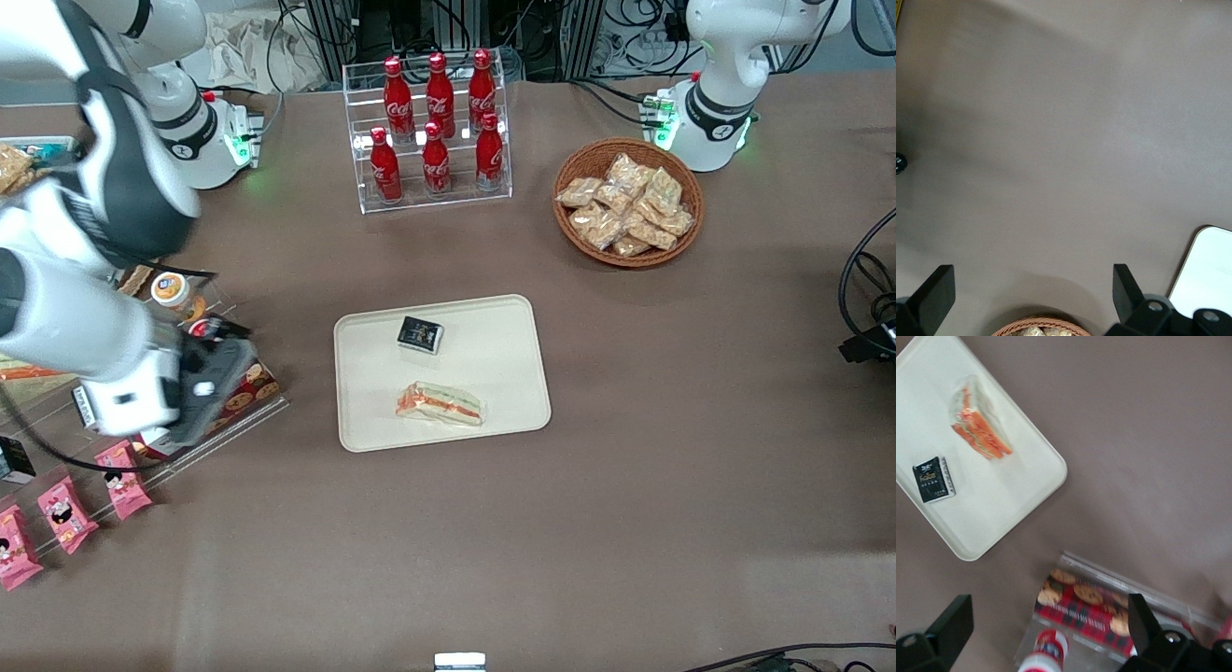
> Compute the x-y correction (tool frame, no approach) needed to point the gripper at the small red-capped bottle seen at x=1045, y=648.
Left by 2.3 cm, down by 16.1 cm.
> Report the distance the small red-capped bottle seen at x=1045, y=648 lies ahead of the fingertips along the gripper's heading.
Approximately 17.9 cm.
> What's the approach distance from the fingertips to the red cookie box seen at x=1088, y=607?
Approximately 19.8 cm.
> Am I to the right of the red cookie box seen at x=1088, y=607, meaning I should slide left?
No.
